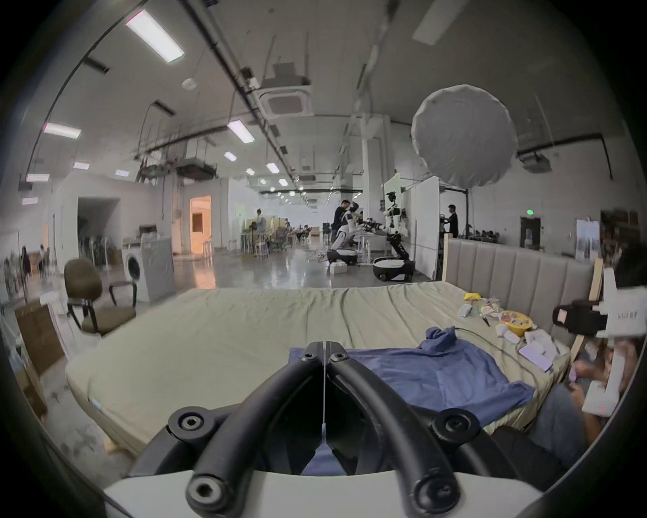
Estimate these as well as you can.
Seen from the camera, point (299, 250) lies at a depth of 695 cm.
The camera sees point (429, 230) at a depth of 302 cm.
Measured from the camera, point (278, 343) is 64 cm away.
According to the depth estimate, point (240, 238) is 702 cm from the camera.
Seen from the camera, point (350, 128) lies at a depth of 612 cm.
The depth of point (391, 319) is 82 cm.
